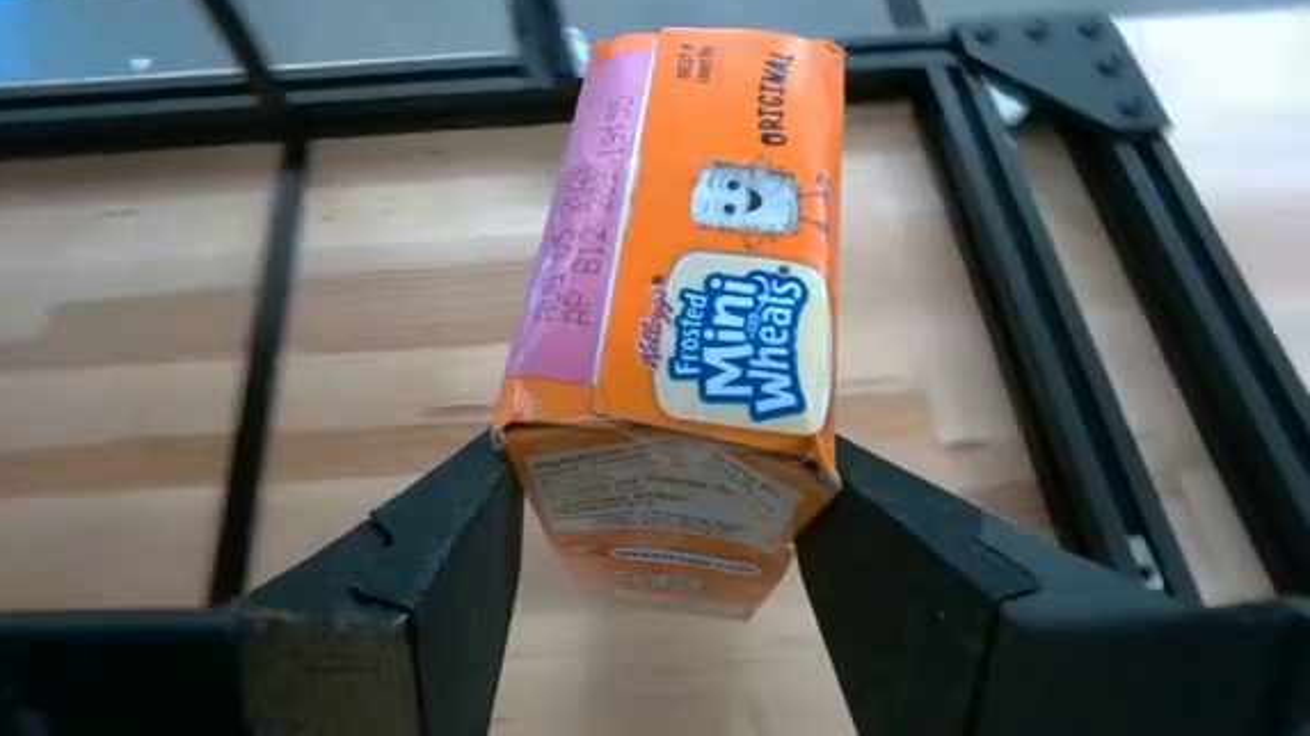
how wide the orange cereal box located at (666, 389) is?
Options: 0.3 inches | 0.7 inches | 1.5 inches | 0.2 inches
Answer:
1.5 inches
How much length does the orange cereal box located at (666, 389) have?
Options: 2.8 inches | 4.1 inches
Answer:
4.1 inches
